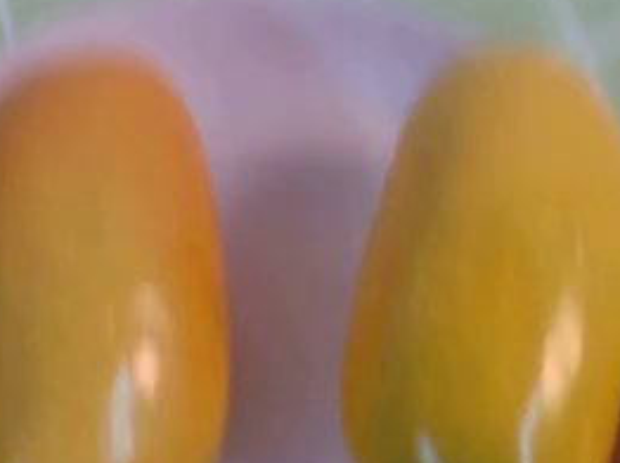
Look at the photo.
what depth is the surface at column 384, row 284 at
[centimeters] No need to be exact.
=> Depth: 29 centimetres.
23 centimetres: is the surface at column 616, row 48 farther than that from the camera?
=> Yes
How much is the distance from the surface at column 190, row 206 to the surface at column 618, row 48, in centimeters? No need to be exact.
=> Close to 14 centimetres.
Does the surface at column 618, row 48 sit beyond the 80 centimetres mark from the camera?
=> No
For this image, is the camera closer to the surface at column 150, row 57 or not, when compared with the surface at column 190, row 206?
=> No
